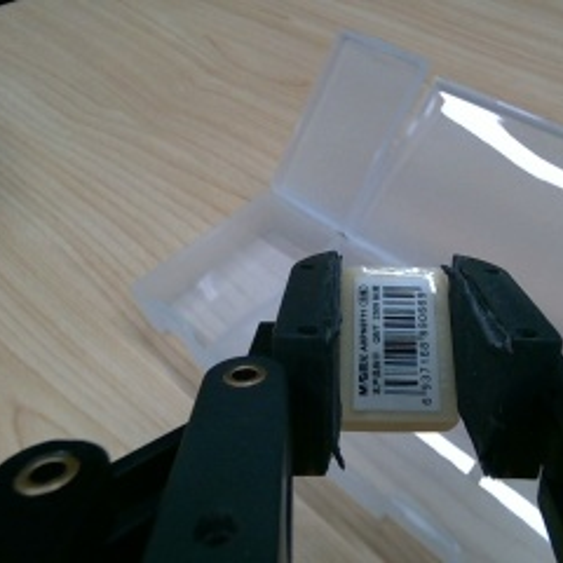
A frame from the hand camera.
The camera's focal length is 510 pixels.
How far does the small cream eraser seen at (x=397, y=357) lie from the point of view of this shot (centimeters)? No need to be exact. Depth: 9 cm.
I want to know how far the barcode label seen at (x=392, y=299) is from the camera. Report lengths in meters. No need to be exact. I'd estimate 0.10 m.
